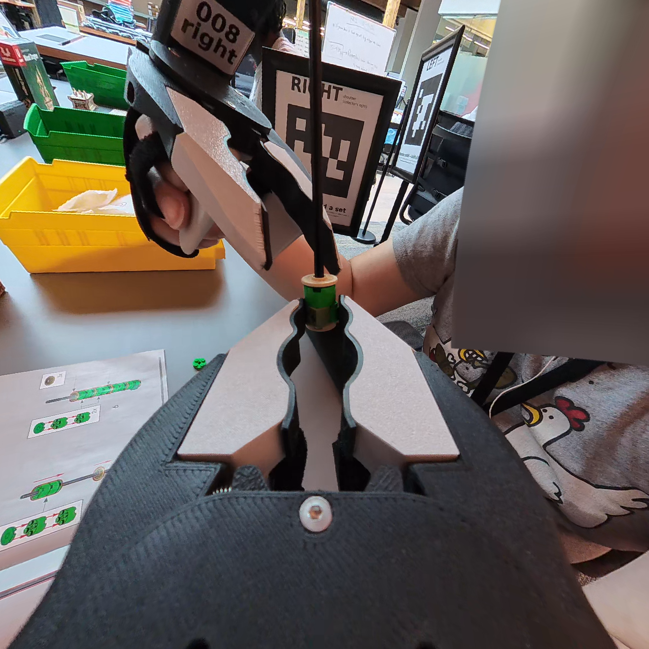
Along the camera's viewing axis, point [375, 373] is 8.6 centimeters out.
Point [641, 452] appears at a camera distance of 22.8 centimeters.
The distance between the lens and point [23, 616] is 17.9 centimeters.
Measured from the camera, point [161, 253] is 45.4 centimeters away.
